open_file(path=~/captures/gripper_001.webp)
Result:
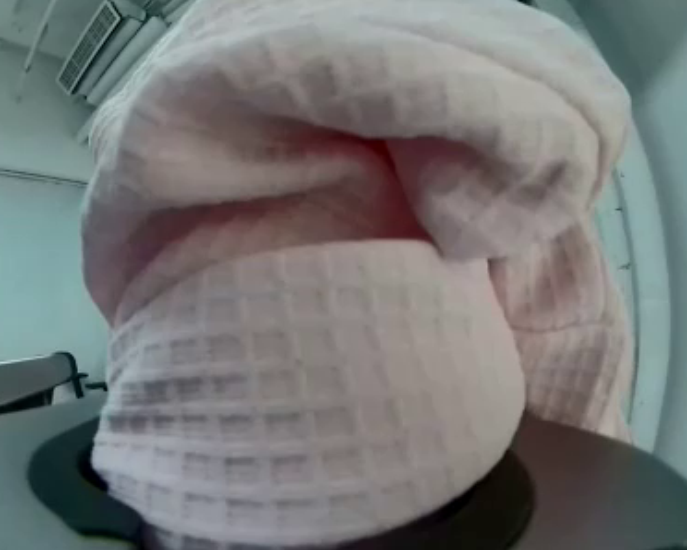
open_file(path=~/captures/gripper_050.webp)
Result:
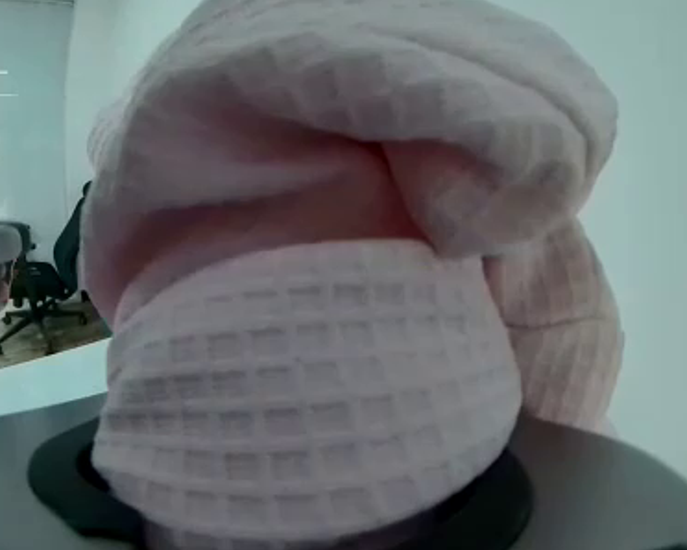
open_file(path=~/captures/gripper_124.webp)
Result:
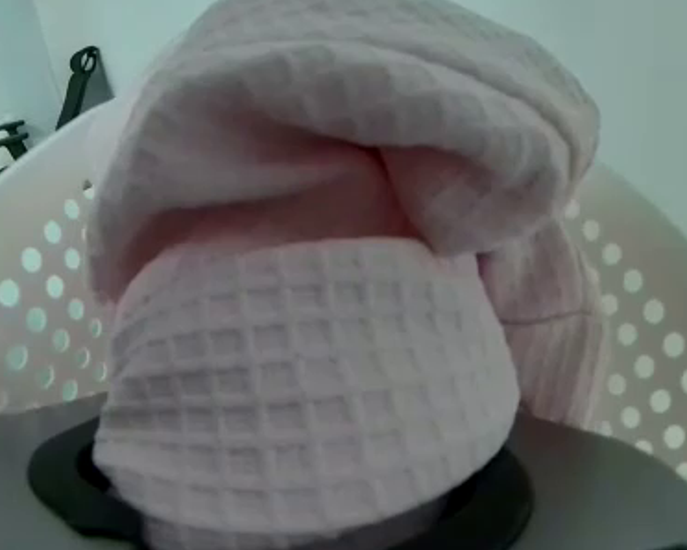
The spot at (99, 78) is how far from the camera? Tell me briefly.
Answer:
Roughly 0.917 meters from the viewpoint.
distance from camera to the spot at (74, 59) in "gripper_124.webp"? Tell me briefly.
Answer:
Estimated at 0.786 meters.
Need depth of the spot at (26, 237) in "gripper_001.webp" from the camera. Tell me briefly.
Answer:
Looks like 1.182 meters.
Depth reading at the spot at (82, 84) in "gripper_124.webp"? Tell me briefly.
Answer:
The camera is 0.800 meters from the spot at (82, 84) in "gripper_124.webp".
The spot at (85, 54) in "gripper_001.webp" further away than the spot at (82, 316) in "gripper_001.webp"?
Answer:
No.
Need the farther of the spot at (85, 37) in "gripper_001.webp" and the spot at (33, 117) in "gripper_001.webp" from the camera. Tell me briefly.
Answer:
The spot at (33, 117) in "gripper_001.webp" is further away.
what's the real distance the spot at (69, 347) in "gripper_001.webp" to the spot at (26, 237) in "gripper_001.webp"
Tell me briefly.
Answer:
~0.912 meters
